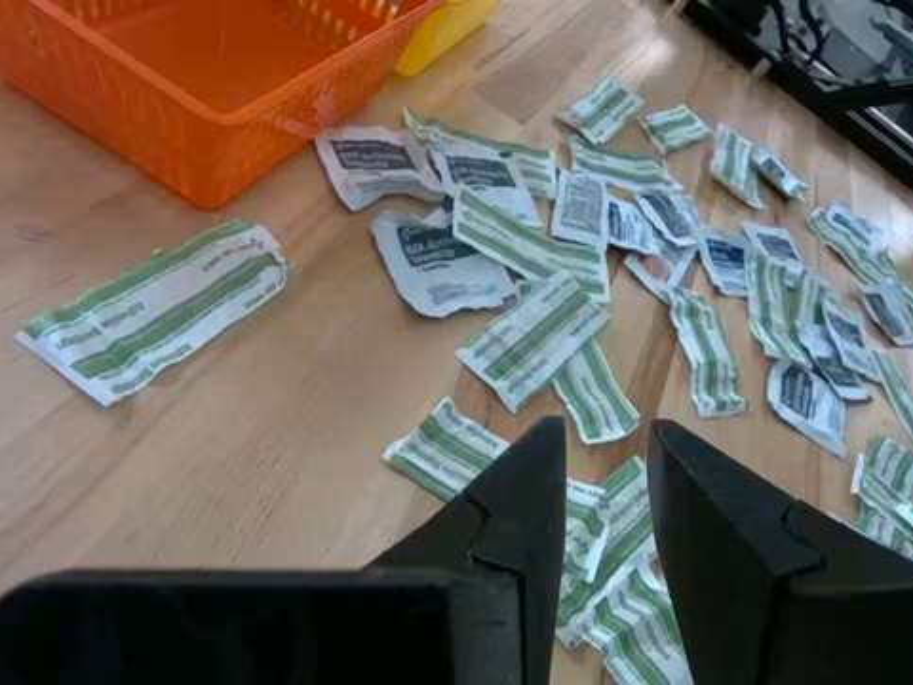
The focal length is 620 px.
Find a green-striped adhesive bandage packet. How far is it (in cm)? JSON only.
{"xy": [109, 339], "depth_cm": 19.2}
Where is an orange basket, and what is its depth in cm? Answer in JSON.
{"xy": [179, 105], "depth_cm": 18.5}
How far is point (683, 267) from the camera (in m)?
0.370
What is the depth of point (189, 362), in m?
0.200
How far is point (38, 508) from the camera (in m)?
0.160
